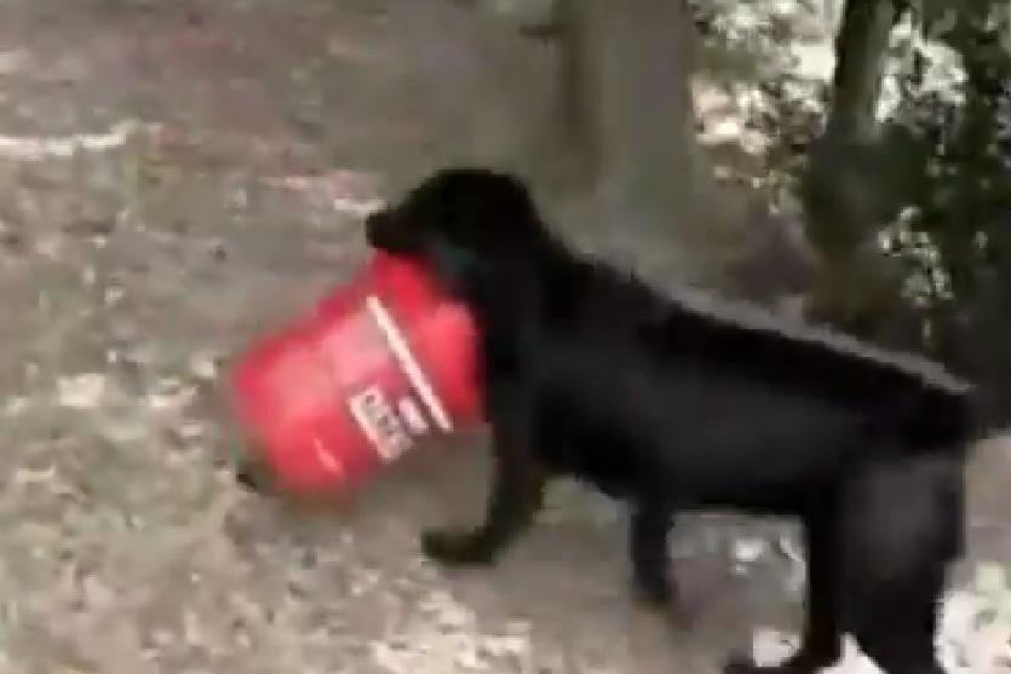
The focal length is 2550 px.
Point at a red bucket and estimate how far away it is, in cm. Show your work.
Location: (361, 379)
Edge pixels: (259, 447), (465, 309)
Apparent size = √((465 − 259)² + (447 − 309)²) = 248 px
True size ≈ 34.0 cm
Depth = focal length × true size / apparent size = 2550 × 34.0 / 248 = 349.6 cm
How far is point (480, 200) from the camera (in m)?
3.464
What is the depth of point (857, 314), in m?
4.106
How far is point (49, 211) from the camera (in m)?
4.282
